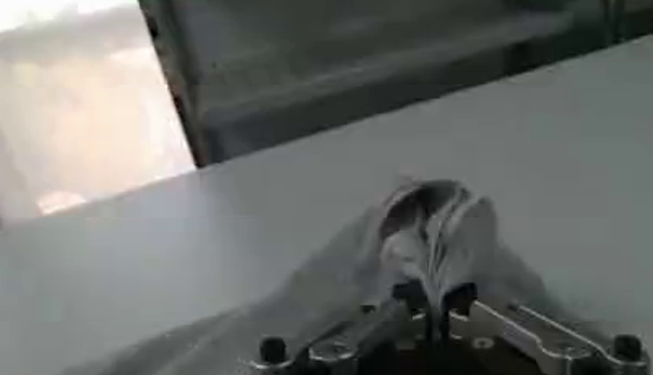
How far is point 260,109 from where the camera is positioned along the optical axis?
1.14m

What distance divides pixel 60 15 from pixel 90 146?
0.38 metres

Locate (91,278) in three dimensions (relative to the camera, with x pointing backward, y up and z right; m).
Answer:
(-0.443, -0.069, -0.177)

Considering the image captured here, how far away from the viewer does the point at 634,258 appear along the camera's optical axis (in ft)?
0.96

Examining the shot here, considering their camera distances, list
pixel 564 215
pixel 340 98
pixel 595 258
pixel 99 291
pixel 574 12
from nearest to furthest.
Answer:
pixel 595 258 → pixel 564 215 → pixel 99 291 → pixel 574 12 → pixel 340 98

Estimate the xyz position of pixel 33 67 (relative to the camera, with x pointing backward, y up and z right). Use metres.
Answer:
(-1.597, 0.338, -0.807)

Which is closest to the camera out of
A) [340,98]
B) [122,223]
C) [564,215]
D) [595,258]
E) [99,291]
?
[595,258]

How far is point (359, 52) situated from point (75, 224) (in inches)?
34.90

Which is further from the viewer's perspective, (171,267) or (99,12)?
(99,12)

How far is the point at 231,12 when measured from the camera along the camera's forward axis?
1.42 meters

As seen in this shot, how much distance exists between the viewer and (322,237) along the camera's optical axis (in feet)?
1.35

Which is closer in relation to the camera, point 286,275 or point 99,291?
point 286,275

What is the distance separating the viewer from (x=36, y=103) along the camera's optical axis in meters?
1.63

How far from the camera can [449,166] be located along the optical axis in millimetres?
468

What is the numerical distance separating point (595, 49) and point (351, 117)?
0.68 meters

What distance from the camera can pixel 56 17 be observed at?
1.55 metres

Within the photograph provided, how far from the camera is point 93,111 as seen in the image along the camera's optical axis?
1657 millimetres

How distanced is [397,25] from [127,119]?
2.778 feet

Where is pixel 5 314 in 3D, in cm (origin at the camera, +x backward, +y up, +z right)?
(-42.7, -9.1, -22.9)

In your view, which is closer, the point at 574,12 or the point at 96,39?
the point at 574,12

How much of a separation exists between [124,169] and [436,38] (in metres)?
1.04

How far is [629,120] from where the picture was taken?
45.9 cm

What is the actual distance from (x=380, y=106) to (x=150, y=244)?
1.15 meters
